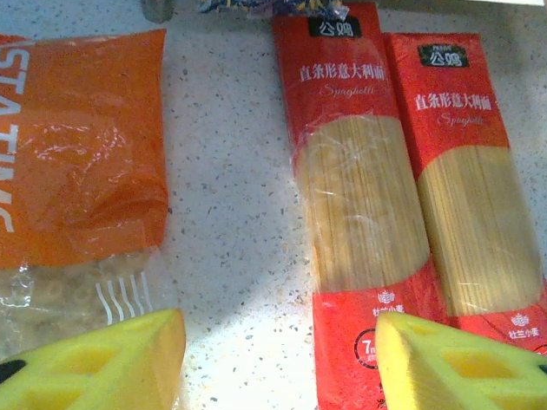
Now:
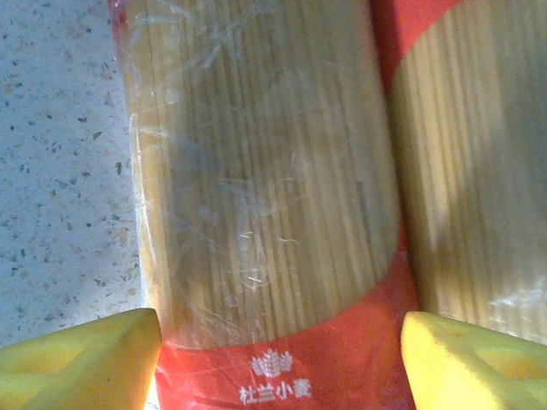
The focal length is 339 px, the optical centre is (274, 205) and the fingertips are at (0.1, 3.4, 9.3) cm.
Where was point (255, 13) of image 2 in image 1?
[369, 148]
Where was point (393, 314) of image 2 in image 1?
[431, 278]
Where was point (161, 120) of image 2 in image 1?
[328, 187]
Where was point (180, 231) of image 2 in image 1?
[340, 235]
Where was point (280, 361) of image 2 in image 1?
[389, 296]
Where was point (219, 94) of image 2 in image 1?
[355, 178]
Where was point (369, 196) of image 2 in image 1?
[417, 226]
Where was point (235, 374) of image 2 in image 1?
[370, 302]
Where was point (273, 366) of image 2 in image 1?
[387, 298]
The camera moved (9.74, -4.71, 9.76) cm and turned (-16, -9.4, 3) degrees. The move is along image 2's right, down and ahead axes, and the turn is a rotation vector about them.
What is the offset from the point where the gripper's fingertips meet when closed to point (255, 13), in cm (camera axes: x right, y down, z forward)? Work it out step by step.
Match in image 1: (369, 148)
Lens distortion: small
Without the rotation = (369, 148) rotated by (16, 9.4, -3) degrees = (439, 27)
Disparity in x = 439 - 255 = 184 px
Pixels from centre = 439 - 274 = 165 px
Depth = (focal length * move right - pixels from centre * move ahead) / disparity = (339 * 9.74 - 165 * 9.76) / 184 = (3301.86 - 1610.4) / 184 = 1691.46 / 184 = 9.2 cm
Right of the camera = (x - centre x) * depth / focal length = (255 - 274) * 9.2 / 339 = -0.5 cm
Down from the camera = (y - centre y) * depth / focal length = (13 - 205) * 9.2 / 339 = -5.2 cm
From the fingertips = (right, down, depth) - fingertips = (-0.5, -5.2, 9.2) - (0.1, 3.4, 9.3) = (-0.6, -8.6, -0.1) cm
Between the fingers? no
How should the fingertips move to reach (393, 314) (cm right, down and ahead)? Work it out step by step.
Match in image 1: (431, 278)
Lens distortion: small
Without the rotation = (431, 278) rotated by (16, 9.4, -3) degrees = (503, 174)
Disparity in y = 174 - 314 = -140 px
Pixels from centre = 174 - 205 = -31 px
Depth = (focal length * move down - pixels from centre * move ahead) / disparity = (339 * (-4.71) - (-31) * 9.76) / (-140) = (-1596.69 - (-302.56)) / (-140) = -1294.13 / (-140) = 9.2 cm
Right of the camera = (x - centre x) * depth / focal length = (393 - 274) * 9.2 / 339 = 3.2 cm
Down from the camera = (y - centre y) * depth / focal length = (314 - 205) * 9.2 / 339 = 3.0 cm
From the fingertips = (right, down, depth) - fingertips = (3.2, 3.0, 9.2) - (0.1, 3.4, 9.3) = (3.1, -0.4, -0.1) cm
Between the fingers? maybe
